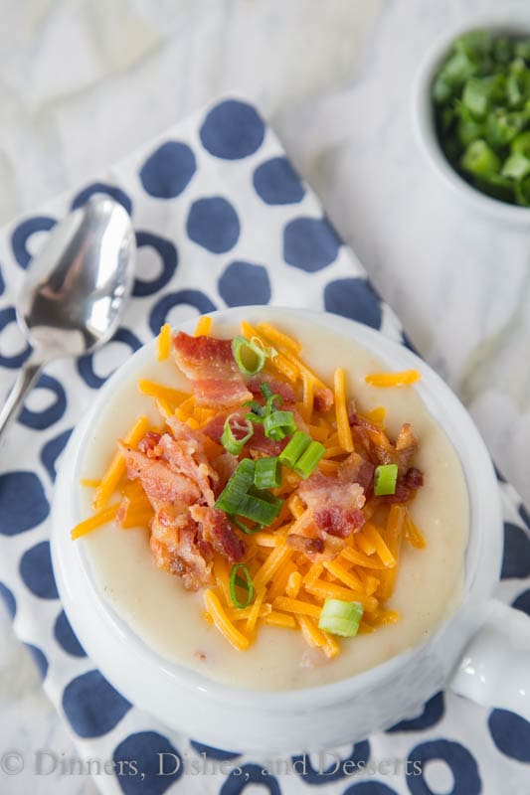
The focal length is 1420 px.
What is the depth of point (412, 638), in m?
0.376
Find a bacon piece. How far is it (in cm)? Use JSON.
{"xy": [189, 456], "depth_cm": 37.7}
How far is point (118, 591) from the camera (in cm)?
37.8
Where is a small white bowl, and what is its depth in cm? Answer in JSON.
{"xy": [306, 705], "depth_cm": 36.9}
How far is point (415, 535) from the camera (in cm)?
38.5
